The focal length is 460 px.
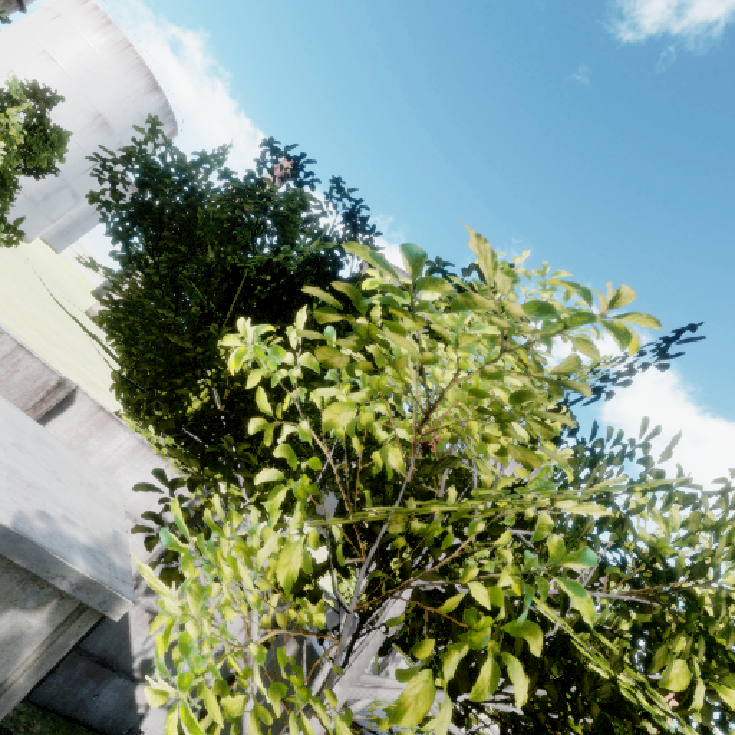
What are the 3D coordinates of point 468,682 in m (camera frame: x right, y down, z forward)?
(0.61, 1.88, 2.90)

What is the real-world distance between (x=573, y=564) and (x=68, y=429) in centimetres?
681

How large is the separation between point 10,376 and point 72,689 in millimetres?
4989

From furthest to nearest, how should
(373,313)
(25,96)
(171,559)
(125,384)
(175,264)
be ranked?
1. (25,96)
2. (175,264)
3. (125,384)
4. (171,559)
5. (373,313)

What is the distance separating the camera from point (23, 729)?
657 centimetres

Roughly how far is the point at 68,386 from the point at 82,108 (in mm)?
87332

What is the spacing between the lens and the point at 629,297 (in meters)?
1.17

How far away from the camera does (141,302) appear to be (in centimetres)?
411

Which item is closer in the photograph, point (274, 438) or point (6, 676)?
point (6, 676)

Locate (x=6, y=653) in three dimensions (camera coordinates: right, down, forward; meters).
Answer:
(-2.56, 2.02, 3.32)

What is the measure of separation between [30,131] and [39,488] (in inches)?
543

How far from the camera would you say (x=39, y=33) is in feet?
221

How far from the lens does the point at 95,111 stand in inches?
2818

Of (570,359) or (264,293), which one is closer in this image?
(570,359)

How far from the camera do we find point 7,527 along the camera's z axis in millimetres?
3094

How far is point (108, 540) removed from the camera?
4.09 m

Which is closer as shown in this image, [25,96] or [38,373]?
[38,373]

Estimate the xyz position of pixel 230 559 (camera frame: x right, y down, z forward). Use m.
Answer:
(-0.72, 0.99, 2.44)

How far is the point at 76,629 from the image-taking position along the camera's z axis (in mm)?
3528

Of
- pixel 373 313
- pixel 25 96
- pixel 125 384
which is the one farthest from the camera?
pixel 25 96

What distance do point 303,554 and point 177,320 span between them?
7.00m

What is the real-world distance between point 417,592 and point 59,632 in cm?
269

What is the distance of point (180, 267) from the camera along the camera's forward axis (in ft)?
31.1
